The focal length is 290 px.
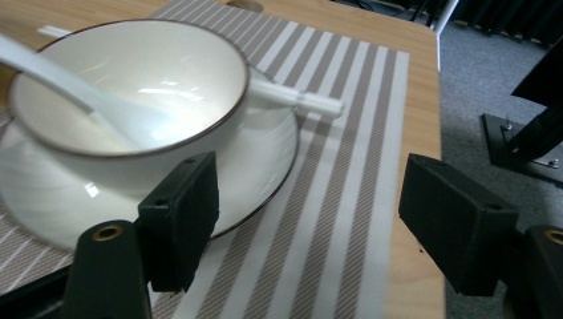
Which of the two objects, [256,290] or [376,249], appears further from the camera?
[376,249]

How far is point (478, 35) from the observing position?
5.796ft

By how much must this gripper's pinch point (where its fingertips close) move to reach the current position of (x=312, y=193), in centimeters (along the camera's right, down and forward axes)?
(1.3, 1.8, 9.1)

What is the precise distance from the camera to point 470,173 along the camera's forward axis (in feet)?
3.441

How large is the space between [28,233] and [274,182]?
12.2 cm

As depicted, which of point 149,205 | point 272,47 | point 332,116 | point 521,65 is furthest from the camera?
point 521,65

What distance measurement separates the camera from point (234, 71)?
170mm

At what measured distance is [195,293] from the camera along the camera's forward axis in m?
0.155

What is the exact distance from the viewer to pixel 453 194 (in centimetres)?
7.4

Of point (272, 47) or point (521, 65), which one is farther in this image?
point (521, 65)

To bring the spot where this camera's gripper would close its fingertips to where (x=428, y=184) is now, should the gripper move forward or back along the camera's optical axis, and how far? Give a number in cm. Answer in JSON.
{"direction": "back", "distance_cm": 2.8}

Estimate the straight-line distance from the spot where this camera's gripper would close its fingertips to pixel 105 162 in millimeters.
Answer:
80

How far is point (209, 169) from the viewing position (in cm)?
8.9

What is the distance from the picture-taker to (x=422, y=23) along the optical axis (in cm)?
176.4

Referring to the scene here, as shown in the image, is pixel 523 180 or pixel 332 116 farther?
pixel 523 180

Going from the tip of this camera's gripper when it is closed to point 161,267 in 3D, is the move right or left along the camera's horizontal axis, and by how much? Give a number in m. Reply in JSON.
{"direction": "left", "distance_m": 0.037}

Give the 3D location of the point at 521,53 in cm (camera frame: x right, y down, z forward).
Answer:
(139.3, -61.0, 166.2)

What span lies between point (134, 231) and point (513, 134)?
1.499 meters

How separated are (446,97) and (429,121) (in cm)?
125.8

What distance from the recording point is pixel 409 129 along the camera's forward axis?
25.6cm

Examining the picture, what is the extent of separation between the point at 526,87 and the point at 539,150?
246 millimetres

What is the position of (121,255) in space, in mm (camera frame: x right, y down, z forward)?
(-31, 19, 56)

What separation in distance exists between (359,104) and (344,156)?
69 mm

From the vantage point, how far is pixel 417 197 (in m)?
0.090

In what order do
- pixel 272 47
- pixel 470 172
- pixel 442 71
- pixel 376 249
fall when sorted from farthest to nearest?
pixel 442 71 → pixel 470 172 → pixel 272 47 → pixel 376 249

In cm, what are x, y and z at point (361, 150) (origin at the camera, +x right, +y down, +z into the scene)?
(6.5, -0.7, 23.4)

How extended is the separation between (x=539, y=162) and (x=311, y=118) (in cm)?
128.6
